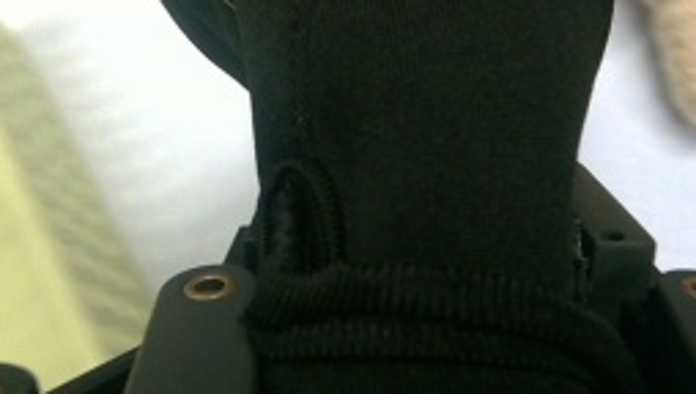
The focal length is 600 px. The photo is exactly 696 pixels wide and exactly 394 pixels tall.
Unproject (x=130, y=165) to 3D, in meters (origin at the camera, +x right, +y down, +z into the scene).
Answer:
(-0.092, -0.013, 0.258)

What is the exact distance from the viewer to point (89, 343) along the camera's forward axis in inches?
6.21

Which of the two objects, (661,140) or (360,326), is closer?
(360,326)

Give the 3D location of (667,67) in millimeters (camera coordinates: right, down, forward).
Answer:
(123, -50, 222)

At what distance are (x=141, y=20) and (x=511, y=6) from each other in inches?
9.90

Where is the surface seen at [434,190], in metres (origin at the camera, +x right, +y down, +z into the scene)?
(0.010, -0.001, 0.070)

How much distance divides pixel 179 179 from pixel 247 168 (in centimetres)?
2.9

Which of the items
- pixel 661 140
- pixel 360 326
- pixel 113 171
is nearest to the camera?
pixel 360 326

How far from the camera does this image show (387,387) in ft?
0.211

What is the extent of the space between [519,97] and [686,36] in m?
0.184

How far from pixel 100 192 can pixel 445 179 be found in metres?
0.217

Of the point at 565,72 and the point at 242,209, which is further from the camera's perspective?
the point at 242,209

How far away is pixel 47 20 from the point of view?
293mm

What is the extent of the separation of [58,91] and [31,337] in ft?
0.365

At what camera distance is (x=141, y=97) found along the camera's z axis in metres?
0.270

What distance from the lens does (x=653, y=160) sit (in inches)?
8.86

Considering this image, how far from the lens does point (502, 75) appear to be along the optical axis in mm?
71

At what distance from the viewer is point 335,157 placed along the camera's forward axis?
75 mm

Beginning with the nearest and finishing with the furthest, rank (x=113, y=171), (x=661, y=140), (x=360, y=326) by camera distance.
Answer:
(x=360, y=326)
(x=661, y=140)
(x=113, y=171)

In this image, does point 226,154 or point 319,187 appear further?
point 226,154

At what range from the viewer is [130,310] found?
8.11 inches

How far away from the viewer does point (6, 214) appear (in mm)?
254

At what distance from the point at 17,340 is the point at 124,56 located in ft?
0.427
